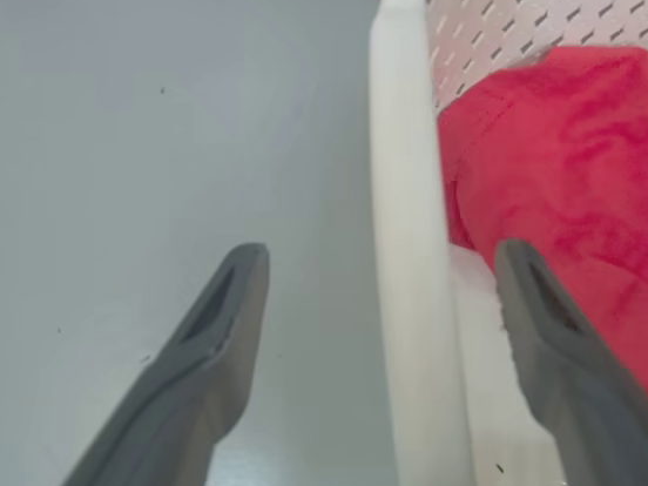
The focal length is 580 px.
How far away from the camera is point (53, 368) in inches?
9.35

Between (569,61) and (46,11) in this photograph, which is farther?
(46,11)

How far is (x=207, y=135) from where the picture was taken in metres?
0.252

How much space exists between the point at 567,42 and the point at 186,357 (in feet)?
0.618

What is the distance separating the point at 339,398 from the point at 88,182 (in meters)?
0.135

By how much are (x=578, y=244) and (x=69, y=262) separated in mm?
197

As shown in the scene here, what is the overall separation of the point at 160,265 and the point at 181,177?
0.123 ft

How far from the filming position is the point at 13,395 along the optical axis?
0.774 ft

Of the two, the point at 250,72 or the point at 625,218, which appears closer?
the point at 625,218

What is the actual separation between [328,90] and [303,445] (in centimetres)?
14.7

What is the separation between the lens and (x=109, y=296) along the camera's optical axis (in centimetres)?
24.2

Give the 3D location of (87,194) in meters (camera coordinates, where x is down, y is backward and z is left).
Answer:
(-0.021, -0.249, 0.096)

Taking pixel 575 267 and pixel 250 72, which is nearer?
pixel 575 267

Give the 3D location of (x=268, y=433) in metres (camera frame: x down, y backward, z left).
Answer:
(0.073, -0.231, 0.021)

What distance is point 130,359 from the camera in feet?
0.778

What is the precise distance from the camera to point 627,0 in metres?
0.188

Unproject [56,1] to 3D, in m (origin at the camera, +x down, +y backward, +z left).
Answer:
(-0.107, -0.263, 0.117)

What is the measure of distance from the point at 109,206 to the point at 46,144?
0.038 meters

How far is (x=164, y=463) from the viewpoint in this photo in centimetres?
7.1

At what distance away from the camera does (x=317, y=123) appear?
250 millimetres

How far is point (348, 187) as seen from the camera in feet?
0.803
